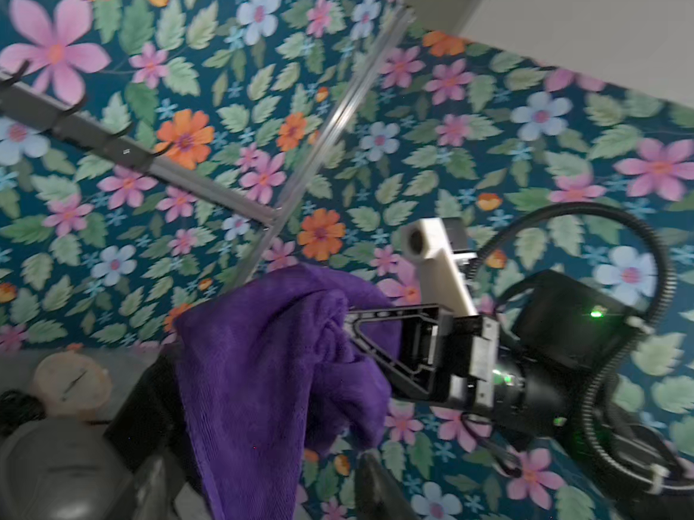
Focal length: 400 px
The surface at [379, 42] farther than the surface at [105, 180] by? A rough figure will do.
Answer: About 357 mm
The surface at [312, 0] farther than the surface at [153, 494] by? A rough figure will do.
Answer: About 679 mm
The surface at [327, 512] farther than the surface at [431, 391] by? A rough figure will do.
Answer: About 555 mm
